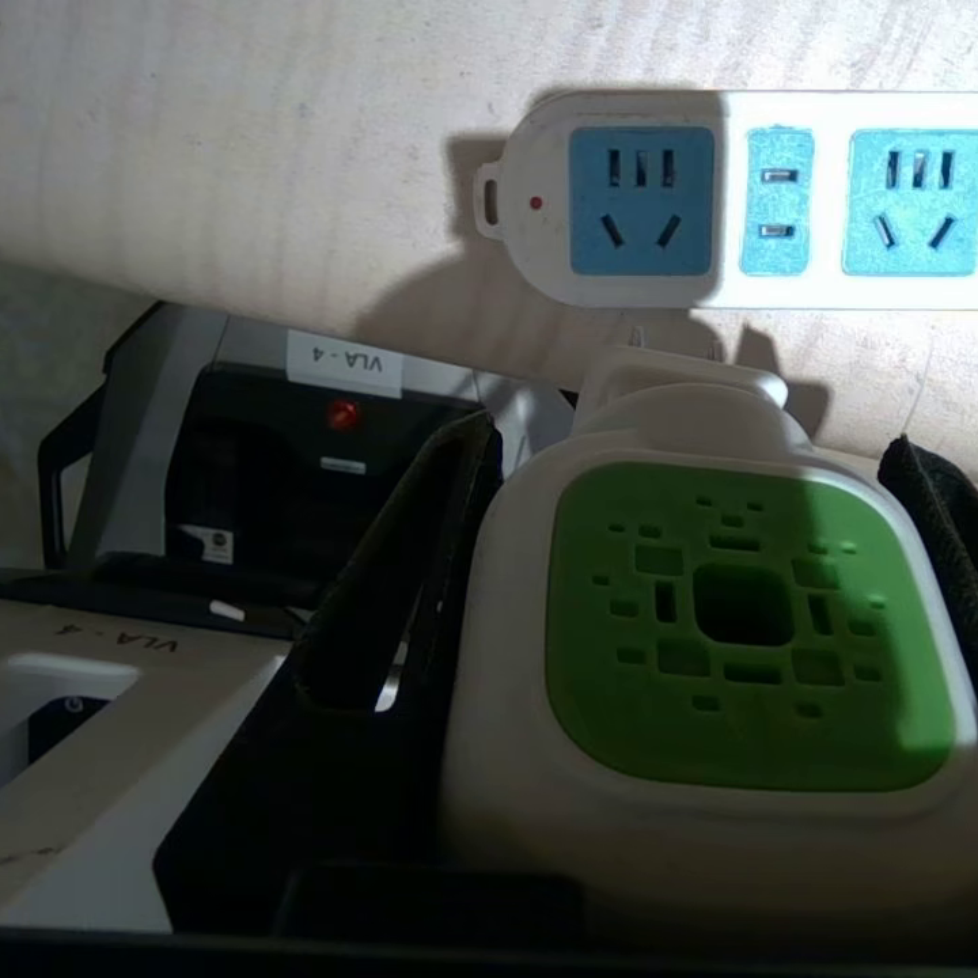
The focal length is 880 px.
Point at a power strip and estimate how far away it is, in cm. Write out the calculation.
Pixel: (667, 198)
Edge pixels: (843, 308), (845, 93)
Apparent size = √((845 - 843)² + (308 - 93)²) = 215 px
Actual size ≈ 4.8 cm
Distance from the camera = focal length · actual size / apparent size = 880 · 4.8 / 215 = 19.6 cm
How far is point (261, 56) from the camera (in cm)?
22.2
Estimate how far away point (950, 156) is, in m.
0.201
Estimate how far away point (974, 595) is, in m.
0.101
